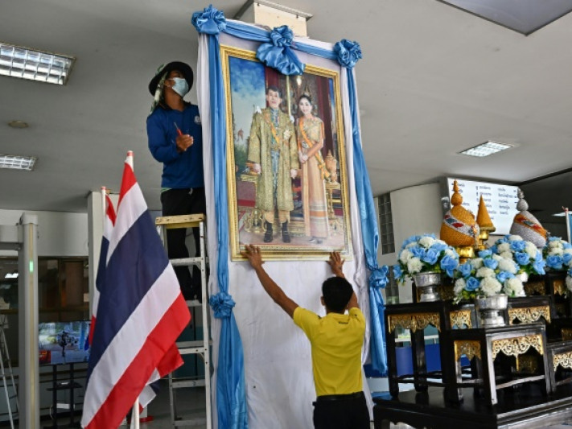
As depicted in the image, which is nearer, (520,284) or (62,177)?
(520,284)

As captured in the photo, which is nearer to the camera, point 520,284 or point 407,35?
point 520,284

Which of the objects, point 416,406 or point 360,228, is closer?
point 416,406

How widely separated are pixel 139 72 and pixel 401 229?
666 centimetres

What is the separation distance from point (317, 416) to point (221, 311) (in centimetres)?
78

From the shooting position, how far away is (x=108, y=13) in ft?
14.4

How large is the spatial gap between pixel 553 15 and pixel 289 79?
234 cm

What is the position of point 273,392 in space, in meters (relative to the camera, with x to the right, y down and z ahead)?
(-0.07, 1.06, 3.56)

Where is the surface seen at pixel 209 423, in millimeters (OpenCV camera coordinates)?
(-425, 1170, 3350)

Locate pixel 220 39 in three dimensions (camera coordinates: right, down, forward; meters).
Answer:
(-0.42, -1.12, 3.83)

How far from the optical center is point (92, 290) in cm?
949

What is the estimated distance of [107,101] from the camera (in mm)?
6027

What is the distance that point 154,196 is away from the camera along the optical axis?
10.3m

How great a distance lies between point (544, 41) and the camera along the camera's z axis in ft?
16.8

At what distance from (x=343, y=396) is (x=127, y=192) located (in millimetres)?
1570

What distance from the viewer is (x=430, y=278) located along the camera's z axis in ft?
11.5

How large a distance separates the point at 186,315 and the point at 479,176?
8.37 m

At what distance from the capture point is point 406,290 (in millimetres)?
10795

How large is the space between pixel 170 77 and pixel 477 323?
2.57 metres

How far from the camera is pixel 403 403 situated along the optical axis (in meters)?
3.22

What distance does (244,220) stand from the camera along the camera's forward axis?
3.68 metres

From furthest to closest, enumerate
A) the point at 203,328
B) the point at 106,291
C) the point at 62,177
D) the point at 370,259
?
the point at 62,177 → the point at 370,259 → the point at 203,328 → the point at 106,291

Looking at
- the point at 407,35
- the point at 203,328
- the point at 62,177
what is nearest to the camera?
the point at 203,328
